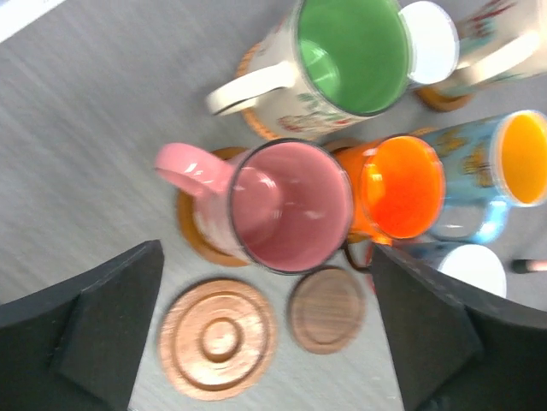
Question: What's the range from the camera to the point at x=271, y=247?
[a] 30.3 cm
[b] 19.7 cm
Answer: [a]

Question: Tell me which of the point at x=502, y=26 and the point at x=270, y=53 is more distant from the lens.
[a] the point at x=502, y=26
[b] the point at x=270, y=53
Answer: [a]

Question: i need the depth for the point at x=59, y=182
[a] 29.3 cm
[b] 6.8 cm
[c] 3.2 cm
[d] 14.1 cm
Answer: [a]

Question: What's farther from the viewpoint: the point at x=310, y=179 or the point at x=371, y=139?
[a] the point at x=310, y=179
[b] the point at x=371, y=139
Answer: [b]

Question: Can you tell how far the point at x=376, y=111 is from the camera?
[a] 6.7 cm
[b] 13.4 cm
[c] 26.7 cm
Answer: [c]

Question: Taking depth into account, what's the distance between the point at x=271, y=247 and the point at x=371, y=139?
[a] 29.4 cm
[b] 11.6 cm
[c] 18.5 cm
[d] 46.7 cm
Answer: [c]

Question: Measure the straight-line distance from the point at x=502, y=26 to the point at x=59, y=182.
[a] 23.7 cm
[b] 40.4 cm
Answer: [b]

